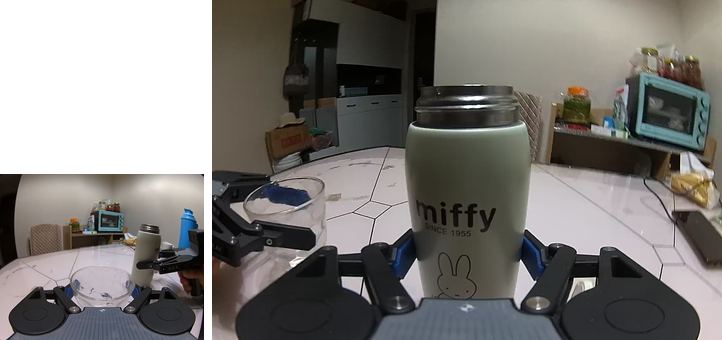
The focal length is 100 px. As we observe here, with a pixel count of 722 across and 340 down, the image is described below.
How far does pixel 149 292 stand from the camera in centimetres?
8.0

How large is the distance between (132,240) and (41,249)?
1.038 m

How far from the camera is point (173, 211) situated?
0.763 metres

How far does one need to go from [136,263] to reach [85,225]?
131.7cm

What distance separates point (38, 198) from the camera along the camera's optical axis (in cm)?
88.1

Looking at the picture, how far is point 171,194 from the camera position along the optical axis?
0.702 m

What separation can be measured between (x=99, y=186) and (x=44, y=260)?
154.0cm

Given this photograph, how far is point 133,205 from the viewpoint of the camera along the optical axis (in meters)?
1.189

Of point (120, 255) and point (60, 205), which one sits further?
point (60, 205)

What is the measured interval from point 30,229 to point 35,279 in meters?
0.962

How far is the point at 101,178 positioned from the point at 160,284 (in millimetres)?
1808

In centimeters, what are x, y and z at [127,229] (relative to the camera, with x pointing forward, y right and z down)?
(138.9, 38.3, -42.2)

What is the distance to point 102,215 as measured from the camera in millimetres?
1218

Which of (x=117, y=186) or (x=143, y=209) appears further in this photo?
(x=117, y=186)

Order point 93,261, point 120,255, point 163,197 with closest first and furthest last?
point 93,261, point 120,255, point 163,197

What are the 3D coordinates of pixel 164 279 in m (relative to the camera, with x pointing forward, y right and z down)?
(0.274, 0.219, 0.083)

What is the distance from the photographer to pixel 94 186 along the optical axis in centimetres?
126.9

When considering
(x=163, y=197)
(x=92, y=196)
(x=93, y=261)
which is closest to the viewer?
(x=93, y=261)

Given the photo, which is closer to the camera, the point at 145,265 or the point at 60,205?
the point at 145,265

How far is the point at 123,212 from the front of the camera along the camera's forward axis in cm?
137.1

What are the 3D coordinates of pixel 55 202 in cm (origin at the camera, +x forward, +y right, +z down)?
(104.9, -64.8, -74.7)

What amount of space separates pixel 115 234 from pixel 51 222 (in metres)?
0.954

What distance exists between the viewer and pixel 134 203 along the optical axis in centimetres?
116.8
